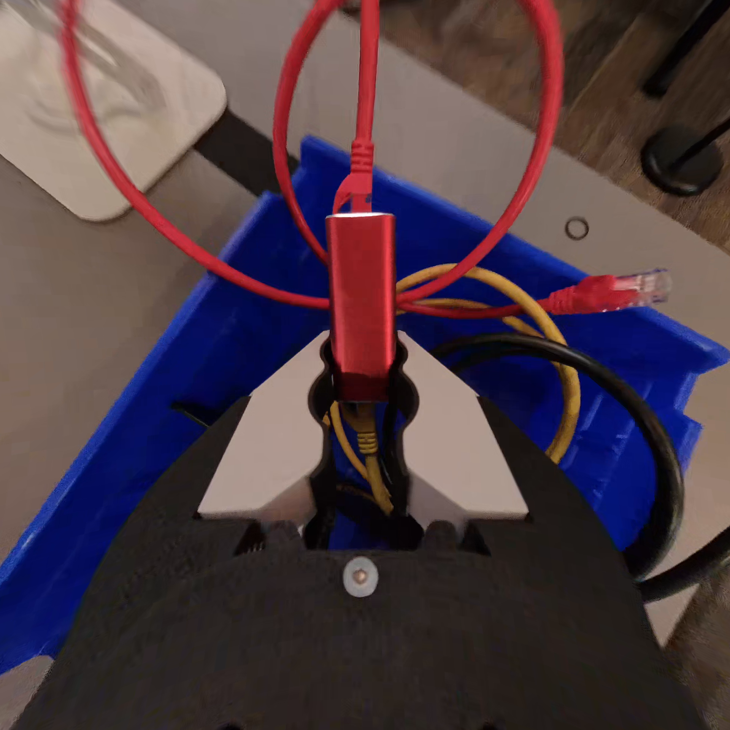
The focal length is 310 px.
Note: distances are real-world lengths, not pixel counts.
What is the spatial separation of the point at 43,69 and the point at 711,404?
0.601 m

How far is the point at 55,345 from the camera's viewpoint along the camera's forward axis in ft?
0.774

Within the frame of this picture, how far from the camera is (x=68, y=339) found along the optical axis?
23.7 cm

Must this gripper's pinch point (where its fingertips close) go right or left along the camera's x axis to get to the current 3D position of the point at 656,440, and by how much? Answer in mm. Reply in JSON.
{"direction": "right", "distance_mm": 99}

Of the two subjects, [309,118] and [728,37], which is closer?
[309,118]

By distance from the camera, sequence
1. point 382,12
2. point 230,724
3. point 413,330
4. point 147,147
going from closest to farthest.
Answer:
point 230,724 < point 413,330 < point 147,147 < point 382,12

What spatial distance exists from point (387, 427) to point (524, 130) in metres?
0.286

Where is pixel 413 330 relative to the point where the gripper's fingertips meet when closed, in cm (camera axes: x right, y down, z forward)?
(3.7, -1.1, 8.1)

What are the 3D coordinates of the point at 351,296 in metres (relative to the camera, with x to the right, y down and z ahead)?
(-0.005, -0.024, 0.107)

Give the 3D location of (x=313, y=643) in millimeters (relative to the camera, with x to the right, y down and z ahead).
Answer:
(-7, 39, 43)

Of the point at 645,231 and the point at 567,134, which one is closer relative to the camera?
the point at 645,231

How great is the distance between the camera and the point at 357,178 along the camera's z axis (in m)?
0.104

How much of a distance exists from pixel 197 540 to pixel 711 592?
4.532 feet

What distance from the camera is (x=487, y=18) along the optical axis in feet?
3.695

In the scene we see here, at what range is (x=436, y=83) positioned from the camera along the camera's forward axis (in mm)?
271

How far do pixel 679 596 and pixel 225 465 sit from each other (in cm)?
31.0

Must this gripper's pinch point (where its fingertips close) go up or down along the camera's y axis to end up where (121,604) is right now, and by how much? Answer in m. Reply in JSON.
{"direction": "down", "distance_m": 0.053}

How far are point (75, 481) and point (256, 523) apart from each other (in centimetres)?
11.2

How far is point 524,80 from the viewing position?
1086 millimetres

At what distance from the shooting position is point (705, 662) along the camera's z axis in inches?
32.01

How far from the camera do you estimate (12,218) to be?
25.2 centimetres

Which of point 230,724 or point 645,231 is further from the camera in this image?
point 645,231

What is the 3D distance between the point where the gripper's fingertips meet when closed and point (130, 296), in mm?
210

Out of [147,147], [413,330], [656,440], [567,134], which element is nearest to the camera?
[656,440]

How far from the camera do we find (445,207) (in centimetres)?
13.9

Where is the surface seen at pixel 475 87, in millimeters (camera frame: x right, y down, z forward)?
(391, -981, 1083)

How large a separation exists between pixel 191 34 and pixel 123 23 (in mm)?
60
